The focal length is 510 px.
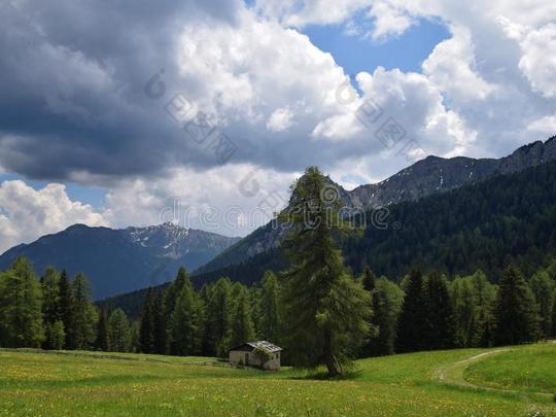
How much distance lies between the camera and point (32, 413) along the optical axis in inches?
569

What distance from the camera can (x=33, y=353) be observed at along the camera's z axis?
55.0 metres

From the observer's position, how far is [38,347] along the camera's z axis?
78.4 meters

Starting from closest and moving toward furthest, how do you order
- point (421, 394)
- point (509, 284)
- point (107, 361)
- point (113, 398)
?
point (113, 398)
point (421, 394)
point (107, 361)
point (509, 284)

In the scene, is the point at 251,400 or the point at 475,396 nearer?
the point at 251,400

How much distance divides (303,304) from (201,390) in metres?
18.5

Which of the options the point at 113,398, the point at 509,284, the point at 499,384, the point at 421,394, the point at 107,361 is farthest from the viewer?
the point at 509,284

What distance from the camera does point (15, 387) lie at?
964 inches

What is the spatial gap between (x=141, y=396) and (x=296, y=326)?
2297 cm

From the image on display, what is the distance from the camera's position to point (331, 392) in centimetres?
2501

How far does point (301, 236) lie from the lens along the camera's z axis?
42.7 m

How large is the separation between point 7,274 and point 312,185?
59.6 m

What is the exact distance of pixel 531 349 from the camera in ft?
138

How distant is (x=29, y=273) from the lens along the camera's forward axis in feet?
261

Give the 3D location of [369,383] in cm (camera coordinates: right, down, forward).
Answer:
(606, 1164, 3354)

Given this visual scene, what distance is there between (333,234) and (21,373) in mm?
24890

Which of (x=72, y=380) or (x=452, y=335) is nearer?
(x=72, y=380)

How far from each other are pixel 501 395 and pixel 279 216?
21.1 metres

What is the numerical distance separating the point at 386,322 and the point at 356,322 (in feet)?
127

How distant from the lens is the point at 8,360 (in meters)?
39.3

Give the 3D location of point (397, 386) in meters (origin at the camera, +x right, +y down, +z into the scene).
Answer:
(7.65, 11.36, 32.15)

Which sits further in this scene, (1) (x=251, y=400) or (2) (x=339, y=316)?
(2) (x=339, y=316)

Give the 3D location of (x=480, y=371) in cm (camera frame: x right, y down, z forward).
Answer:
(1426, 1148, 3550)
